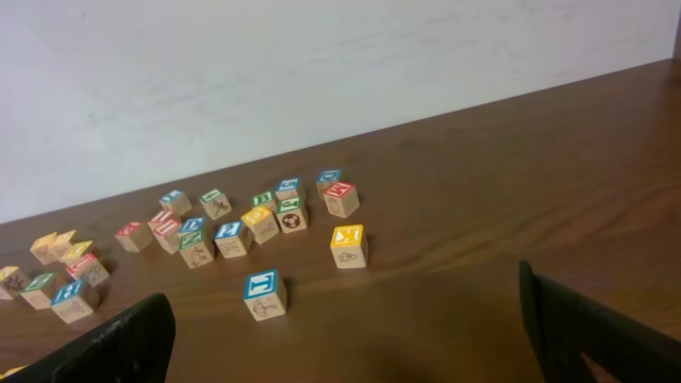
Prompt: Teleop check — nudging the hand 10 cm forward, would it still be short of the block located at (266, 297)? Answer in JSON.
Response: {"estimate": true}

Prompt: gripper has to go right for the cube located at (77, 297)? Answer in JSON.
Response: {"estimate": false}

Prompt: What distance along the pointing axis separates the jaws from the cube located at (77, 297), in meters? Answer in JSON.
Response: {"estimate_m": 0.213}

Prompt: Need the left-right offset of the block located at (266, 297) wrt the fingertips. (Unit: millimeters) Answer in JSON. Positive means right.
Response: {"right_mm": -63}

